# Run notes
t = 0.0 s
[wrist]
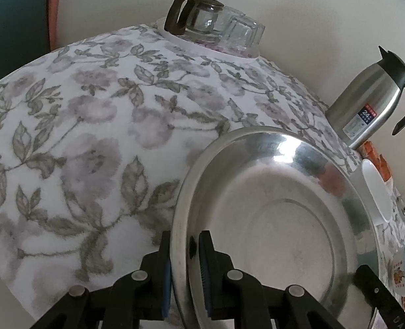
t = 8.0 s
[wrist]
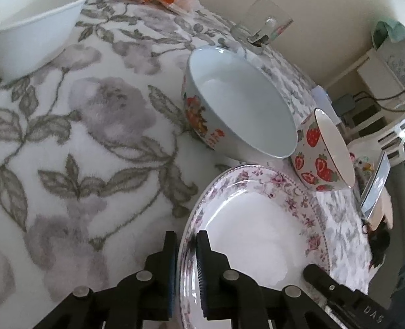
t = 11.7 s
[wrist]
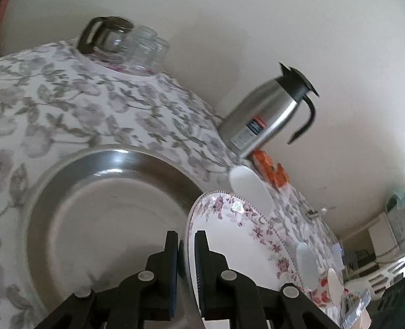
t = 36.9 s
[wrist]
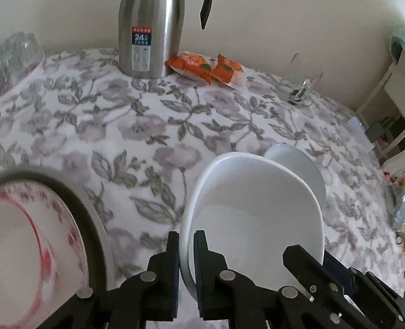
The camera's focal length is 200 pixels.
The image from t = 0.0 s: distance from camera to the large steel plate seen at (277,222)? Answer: It's 173 millimeters away.
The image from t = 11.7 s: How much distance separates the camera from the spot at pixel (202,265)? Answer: 83 millimeters, roughly.
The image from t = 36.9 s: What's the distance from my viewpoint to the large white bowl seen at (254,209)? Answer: Roughly 171 millimeters from the viewpoint.
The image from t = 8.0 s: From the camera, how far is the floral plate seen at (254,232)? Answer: The floral plate seen at (254,232) sits about 164 millimeters away.
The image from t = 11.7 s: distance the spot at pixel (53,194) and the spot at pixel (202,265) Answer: Roughly 158 millimeters in a straight line.
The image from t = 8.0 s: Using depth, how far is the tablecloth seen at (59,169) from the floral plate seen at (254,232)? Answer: About 158 millimeters.
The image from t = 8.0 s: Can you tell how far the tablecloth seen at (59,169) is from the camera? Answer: 106 millimeters.
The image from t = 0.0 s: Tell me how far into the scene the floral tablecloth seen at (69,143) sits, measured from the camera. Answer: Approximately 174 millimeters.
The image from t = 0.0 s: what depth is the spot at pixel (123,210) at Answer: I'd estimate 158 millimeters.
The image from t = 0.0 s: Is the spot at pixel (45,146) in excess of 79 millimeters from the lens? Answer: yep
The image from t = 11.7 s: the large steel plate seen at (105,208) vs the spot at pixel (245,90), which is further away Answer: The spot at pixel (245,90) is further away.
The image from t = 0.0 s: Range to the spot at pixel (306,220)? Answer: Roughly 186 millimeters.
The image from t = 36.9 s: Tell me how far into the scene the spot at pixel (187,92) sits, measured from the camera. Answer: Close to 382 millimeters.
